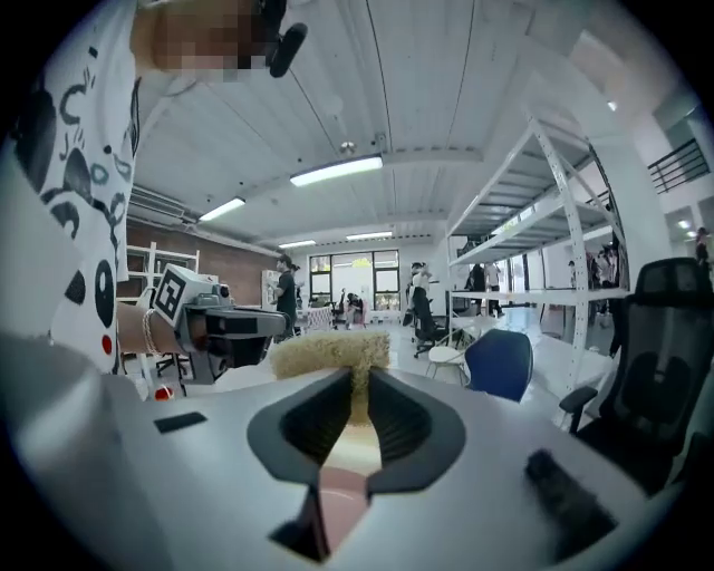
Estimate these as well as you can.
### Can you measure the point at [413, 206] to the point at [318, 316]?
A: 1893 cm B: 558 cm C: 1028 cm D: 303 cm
D

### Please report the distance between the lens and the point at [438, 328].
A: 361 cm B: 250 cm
B

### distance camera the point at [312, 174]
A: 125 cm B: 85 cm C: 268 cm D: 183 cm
D

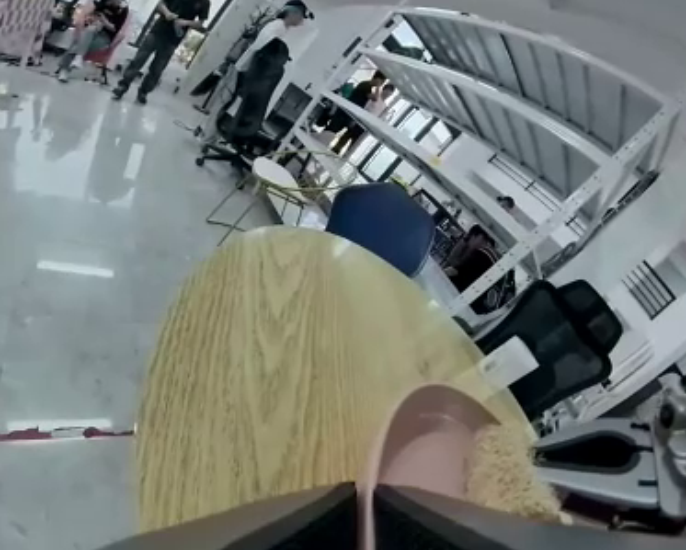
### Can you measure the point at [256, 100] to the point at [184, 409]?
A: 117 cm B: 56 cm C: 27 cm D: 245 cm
D

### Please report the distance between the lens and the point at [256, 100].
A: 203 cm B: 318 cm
A

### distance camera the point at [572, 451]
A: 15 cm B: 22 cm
A

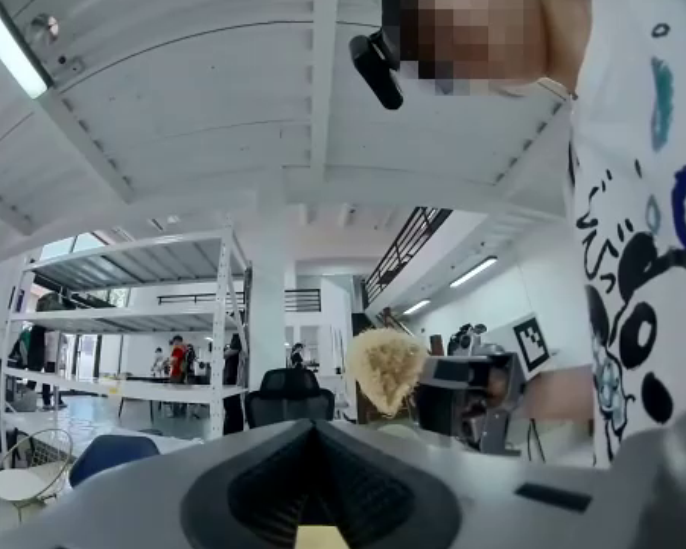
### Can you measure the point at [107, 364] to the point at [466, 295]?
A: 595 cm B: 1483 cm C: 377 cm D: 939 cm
D

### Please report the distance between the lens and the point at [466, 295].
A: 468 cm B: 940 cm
A

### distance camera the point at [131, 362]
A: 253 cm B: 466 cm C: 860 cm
B

